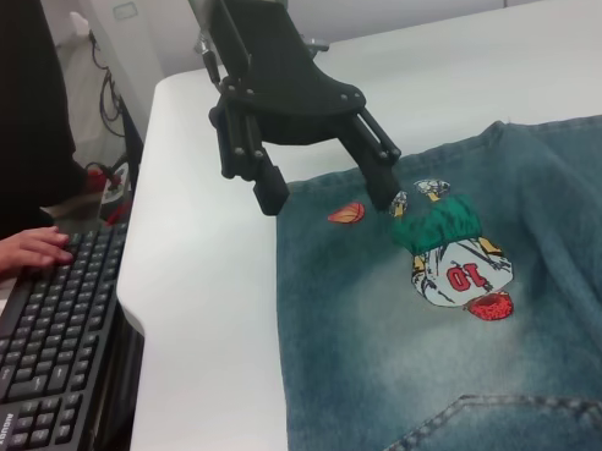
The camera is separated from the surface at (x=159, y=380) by 42cm.
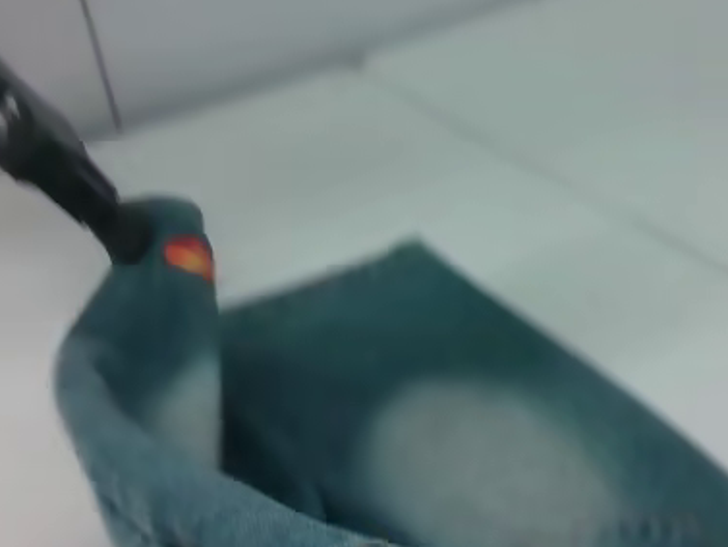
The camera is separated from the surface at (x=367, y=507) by 52cm.
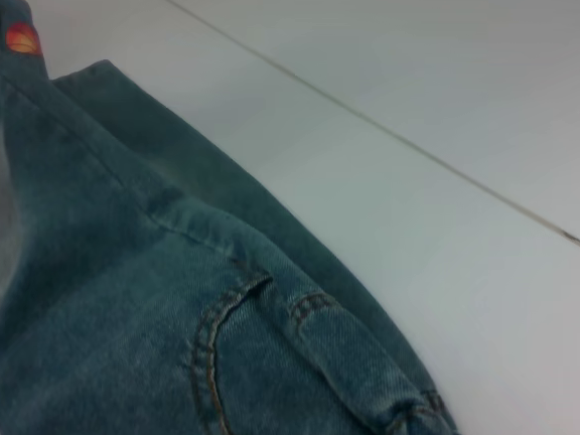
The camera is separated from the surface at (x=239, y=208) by 41cm.
